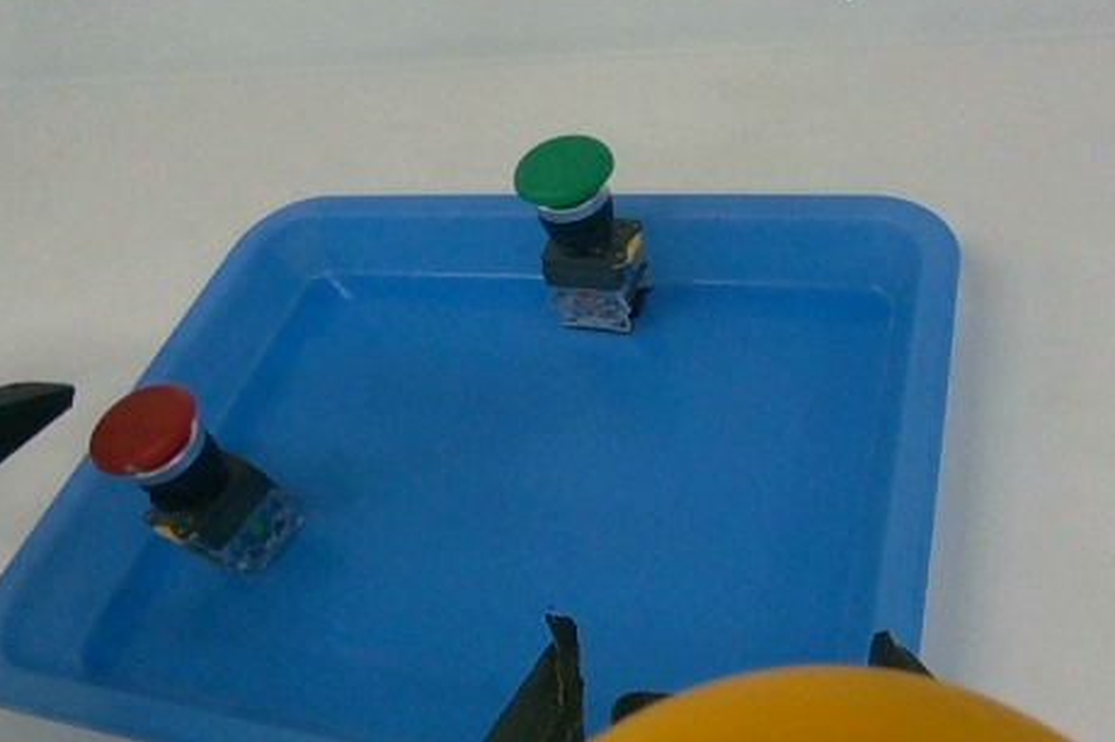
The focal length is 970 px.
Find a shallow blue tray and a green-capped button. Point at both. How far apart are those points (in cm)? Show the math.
Shallow blue tray: at (704, 483), depth ≈ 34.9 cm
Green-capped button: at (563, 168), depth ≈ 35.6 cm
Gap in the image plane ≈ 12.6 cm
Depth gap = 35.6 − 34.9 = 0.7 cm
Total distance = √(gap in the image plane² + depth gap²) = √(12.6² + 0.7²) = 12.6 cm
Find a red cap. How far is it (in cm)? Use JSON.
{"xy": [144, 432], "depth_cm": 32.2}
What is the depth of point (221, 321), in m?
0.432
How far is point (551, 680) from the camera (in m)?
0.095
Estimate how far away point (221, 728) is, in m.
0.299
